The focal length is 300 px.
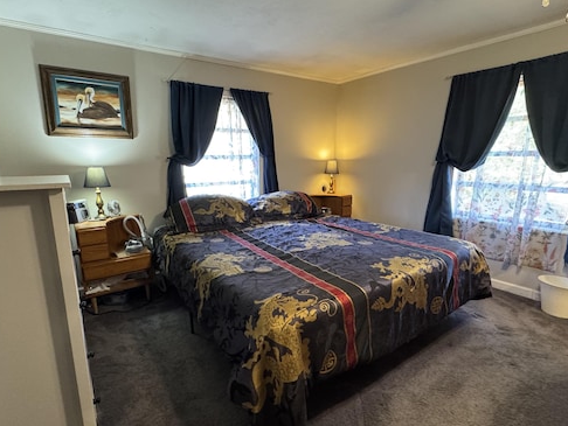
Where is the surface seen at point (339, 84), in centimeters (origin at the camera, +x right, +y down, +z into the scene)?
(82, -192, 461)

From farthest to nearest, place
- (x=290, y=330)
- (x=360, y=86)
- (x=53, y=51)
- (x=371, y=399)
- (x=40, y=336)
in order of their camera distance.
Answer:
(x=360, y=86) → (x=53, y=51) → (x=371, y=399) → (x=290, y=330) → (x=40, y=336)

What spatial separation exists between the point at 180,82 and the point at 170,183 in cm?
110

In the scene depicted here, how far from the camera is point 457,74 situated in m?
3.36

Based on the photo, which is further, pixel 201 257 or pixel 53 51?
pixel 53 51

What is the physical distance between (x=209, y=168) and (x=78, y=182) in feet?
4.45

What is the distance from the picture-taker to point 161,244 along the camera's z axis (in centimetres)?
270

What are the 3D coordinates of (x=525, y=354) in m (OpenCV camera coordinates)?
(1.67, 0.98, 2.14)

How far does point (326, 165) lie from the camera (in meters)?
4.69

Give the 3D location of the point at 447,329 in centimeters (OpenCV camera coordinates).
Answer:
(128, 93, 242)

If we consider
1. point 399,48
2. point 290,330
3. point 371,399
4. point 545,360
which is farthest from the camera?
point 399,48

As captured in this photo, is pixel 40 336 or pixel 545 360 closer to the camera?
pixel 40 336

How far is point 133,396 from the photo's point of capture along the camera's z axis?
5.44ft

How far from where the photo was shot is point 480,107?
315 centimetres

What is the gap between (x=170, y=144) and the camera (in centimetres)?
329

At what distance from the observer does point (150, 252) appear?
9.09ft

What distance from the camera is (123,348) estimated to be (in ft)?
6.86

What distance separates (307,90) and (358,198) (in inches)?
67.7

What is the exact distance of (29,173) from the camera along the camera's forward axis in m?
2.59

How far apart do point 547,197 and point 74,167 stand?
442 cm

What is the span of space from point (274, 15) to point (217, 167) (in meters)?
1.74

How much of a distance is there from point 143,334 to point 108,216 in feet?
4.12

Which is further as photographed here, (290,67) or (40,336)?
(290,67)
